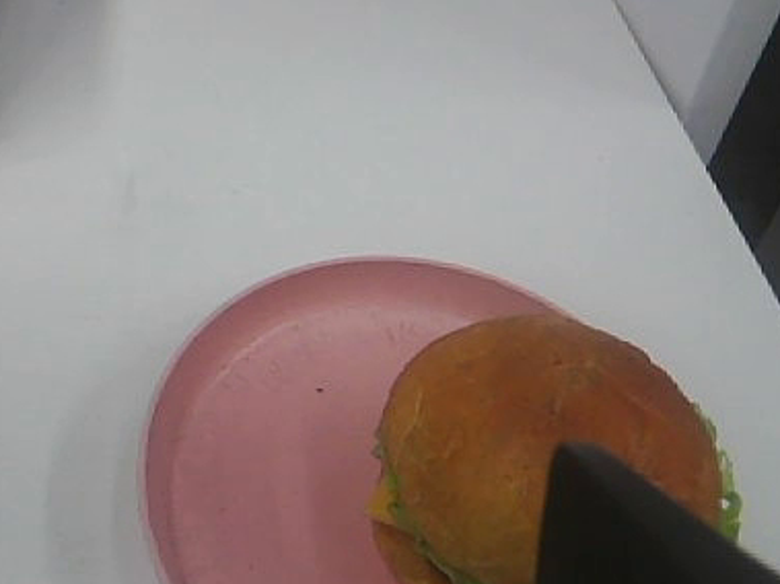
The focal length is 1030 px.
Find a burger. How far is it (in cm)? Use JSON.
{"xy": [517, 465], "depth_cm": 29.8}
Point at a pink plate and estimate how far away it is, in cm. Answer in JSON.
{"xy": [250, 504], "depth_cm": 39.0}
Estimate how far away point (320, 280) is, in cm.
45.5
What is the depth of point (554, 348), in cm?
32.2
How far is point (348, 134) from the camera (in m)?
0.559
